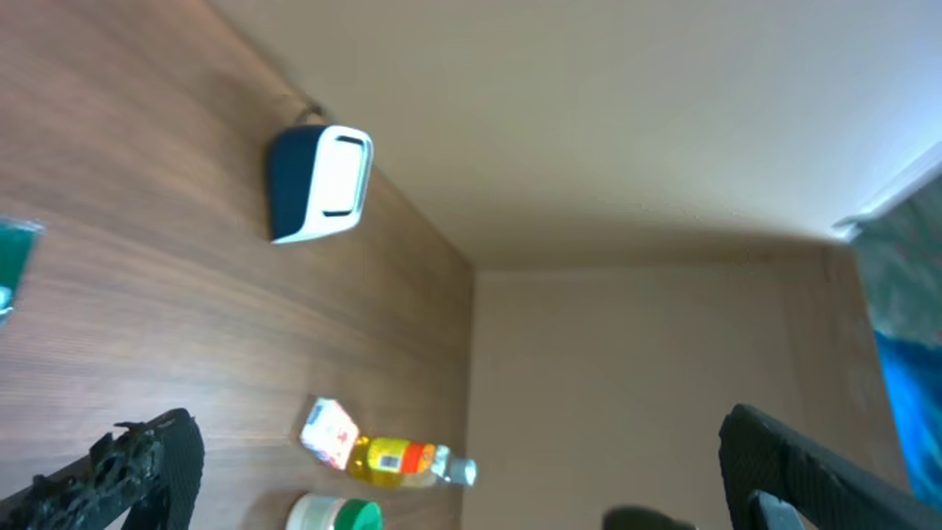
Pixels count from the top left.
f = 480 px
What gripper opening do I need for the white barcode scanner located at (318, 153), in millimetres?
About 102 millimetres.
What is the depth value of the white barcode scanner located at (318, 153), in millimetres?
About 453 millimetres.
